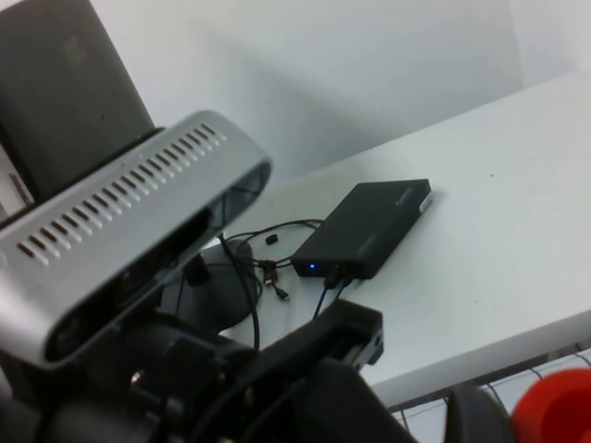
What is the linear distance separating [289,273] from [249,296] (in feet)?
0.261

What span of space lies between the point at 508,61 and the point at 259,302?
0.802 meters

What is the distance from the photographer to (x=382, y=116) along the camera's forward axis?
1.374m

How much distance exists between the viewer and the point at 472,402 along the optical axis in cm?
10.2

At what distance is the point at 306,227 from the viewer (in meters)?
0.988

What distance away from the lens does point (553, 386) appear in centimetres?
12.3

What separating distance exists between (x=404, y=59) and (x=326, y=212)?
461 mm

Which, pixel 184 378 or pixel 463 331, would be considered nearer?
pixel 184 378

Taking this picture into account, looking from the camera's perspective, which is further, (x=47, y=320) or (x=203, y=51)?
(x=203, y=51)

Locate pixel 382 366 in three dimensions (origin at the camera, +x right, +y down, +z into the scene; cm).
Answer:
(8.6, 14.5, 66.3)

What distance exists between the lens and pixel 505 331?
644 millimetres

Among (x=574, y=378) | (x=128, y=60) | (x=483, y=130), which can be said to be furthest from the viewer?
(x=128, y=60)

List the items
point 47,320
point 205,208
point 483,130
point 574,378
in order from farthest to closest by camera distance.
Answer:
point 483,130 > point 205,208 > point 47,320 > point 574,378

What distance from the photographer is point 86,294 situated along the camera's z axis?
0.165 meters

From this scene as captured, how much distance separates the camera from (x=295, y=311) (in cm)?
79.5

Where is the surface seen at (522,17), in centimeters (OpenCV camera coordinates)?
(41.8, -37.6, 126.2)

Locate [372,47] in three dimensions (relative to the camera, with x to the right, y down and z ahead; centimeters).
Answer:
(14.8, -33.5, 131.0)

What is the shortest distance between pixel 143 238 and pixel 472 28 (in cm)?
125.4

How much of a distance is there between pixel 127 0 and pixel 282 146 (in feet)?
1.290

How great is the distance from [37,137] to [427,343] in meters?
0.414

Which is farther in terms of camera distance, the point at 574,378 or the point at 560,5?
the point at 560,5

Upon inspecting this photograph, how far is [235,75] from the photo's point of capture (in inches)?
51.45

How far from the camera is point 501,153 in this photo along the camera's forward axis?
0.991m
